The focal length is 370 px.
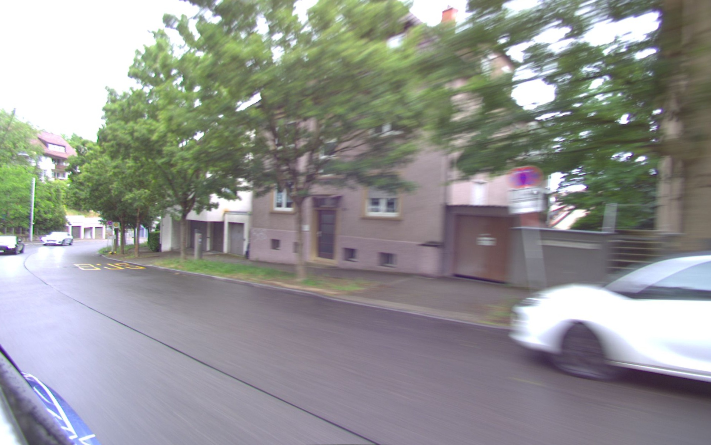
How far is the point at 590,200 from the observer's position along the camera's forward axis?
16447 millimetres

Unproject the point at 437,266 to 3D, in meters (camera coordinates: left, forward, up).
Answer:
(-2.91, 12.25, -1.44)

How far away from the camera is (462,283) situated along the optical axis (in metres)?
10.9

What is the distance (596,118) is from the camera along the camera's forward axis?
7321mm

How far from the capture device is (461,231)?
12558 millimetres

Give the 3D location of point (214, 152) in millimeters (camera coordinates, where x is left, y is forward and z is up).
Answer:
(4740, 12971, 2328)

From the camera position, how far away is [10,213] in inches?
1910

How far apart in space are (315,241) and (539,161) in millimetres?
10232

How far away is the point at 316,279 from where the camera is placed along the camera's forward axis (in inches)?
477

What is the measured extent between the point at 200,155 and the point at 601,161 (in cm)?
1195

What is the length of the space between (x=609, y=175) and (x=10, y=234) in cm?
6612

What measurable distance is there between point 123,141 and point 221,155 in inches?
210

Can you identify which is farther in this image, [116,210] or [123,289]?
[116,210]

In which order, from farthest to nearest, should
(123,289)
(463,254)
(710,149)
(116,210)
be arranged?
(116,210) > (463,254) > (123,289) > (710,149)

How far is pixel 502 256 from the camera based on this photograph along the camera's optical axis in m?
11.6

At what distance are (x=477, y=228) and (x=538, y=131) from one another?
446cm

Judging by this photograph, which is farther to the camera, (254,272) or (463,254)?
(254,272)

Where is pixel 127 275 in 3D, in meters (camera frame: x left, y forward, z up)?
(8.71, 14.45, -2.06)

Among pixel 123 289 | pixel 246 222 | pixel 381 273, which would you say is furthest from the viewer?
pixel 246 222

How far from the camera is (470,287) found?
1036 centimetres

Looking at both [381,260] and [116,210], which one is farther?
[116,210]

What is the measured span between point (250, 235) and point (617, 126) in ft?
55.2

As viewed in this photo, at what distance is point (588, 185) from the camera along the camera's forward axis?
17.4 metres
